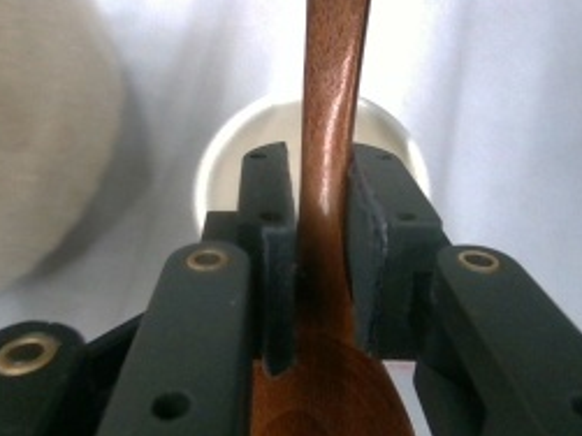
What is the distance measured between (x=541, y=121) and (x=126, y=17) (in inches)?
7.72

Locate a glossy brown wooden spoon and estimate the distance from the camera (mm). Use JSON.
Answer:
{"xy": [335, 189], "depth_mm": 104}

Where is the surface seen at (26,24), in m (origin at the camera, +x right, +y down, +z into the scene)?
(-0.073, -0.053, 0.139)

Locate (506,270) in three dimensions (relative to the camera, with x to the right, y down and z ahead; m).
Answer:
(0.033, 0.008, 0.079)

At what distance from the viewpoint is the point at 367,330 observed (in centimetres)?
9.2

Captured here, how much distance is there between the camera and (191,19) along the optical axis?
243 millimetres

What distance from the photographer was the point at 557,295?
0.617ft

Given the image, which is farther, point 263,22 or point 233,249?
point 263,22

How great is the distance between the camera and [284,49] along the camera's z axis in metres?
0.232

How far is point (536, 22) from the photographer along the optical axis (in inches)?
8.84

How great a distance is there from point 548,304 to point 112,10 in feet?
0.807

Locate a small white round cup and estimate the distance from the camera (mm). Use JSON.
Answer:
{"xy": [223, 175], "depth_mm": 145}

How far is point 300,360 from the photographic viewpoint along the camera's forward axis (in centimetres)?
9.9

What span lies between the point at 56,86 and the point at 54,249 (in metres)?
0.085

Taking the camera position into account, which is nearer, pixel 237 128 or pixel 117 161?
pixel 237 128

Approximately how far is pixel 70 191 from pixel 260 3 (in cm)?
12.8

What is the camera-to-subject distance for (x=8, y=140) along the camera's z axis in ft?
0.471

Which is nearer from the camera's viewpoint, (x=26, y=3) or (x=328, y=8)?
(x=328, y=8)

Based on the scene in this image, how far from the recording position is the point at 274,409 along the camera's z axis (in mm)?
97
